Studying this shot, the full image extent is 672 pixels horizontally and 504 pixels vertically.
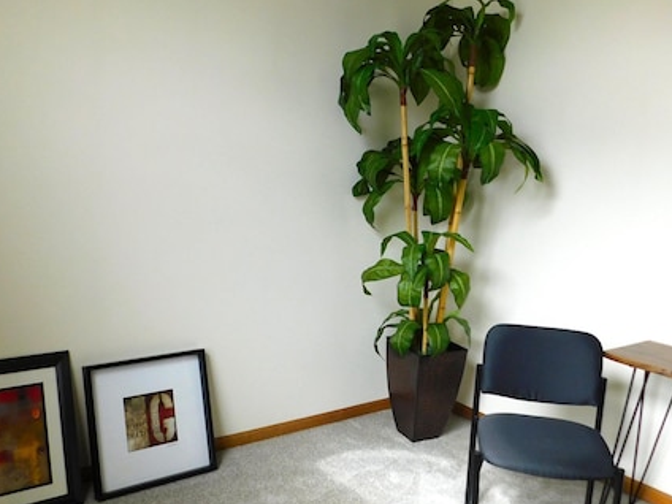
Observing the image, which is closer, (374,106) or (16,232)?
(16,232)

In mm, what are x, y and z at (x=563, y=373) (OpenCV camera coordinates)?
(932, 498, 2090)

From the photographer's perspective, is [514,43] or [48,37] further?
[514,43]

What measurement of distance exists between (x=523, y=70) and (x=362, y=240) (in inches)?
50.9

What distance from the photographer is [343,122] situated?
2845mm

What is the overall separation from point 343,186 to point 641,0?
164 cm

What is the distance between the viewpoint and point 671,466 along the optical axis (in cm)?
226

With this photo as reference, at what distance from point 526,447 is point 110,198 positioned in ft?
6.56

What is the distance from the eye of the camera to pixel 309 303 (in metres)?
2.85

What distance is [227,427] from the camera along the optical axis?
2648 mm

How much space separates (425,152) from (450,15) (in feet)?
2.45

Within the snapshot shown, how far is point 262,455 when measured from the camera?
2590 mm

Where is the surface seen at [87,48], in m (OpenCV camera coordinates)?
(-1.08, -0.89, 2.14)

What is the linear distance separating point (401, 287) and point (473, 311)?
759mm

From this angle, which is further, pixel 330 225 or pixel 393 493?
pixel 330 225

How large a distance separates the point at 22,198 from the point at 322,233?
147cm

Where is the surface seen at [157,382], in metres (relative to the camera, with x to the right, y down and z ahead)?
(-0.86, 0.63, 2.39)

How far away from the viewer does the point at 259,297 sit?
2683 mm

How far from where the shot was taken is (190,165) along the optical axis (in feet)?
7.93

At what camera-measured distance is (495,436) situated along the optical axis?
6.22 ft

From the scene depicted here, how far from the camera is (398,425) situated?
290 cm
